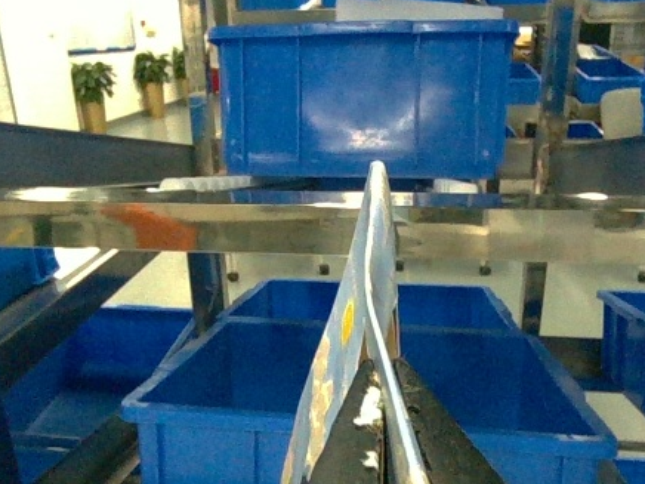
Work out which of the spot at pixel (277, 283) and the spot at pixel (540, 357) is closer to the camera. Comparing the spot at pixel (277, 283) and the spot at pixel (540, 357), the smaller distance from the camera belongs to the spot at pixel (540, 357).
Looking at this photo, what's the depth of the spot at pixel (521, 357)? Relative to the camera, the spot at pixel (521, 357) sits at a depth of 84.7 centimetres.
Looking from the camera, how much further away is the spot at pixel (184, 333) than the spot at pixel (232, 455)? The extra depth of the spot at pixel (184, 333) over the spot at pixel (232, 455) is 69.7 centimetres.
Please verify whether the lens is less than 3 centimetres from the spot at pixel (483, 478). no
